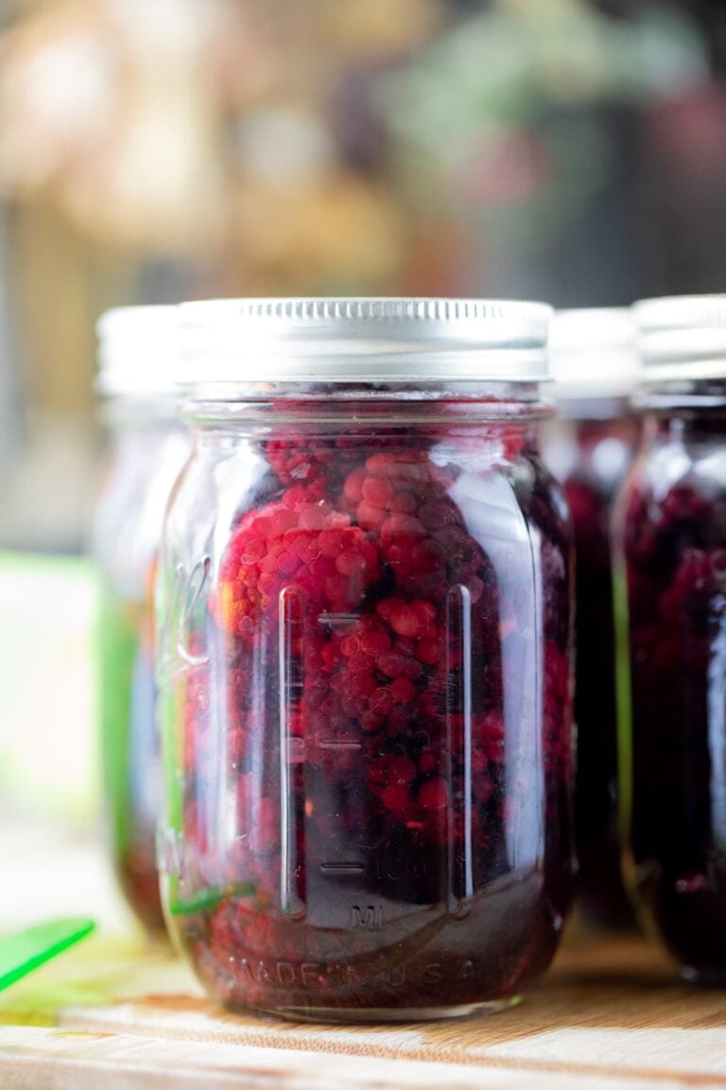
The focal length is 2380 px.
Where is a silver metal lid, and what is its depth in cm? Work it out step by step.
Position in the image: (362, 342)
Opposite edges: (183, 342), (545, 338)
Apparent size = √((545 - 183)² + (342 - 338)²) = 362 px
Actual size ≈ 6.8 cm
Distance = focal length × actual size / apparent size = 2380 × 6.8 / 362 = 44.7 cm
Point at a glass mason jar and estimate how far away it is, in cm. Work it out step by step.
Position in the image: (365, 659)
Opposite edges: (365, 300), (371, 1013)
Apparent size = √((371 - 365)² + (1013 - 300)²) = 713 px
Actual size ≈ 13.5 cm
Distance = focal length × actual size / apparent size = 2380 × 13.5 / 713 = 45.1 cm
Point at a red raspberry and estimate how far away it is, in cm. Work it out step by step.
Position in the image: (293, 564)
Opposite edges: (219, 588), (369, 542)
Apparent size = √((369 - 219)² + (588 - 542)²) = 157 px
Actual size ≈ 2.9 cm
Distance = focal length × actual size / apparent size = 2380 × 2.9 / 157 = 44.0 cm
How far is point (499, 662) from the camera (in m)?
0.45
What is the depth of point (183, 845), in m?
0.47
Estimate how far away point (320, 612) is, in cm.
44.1
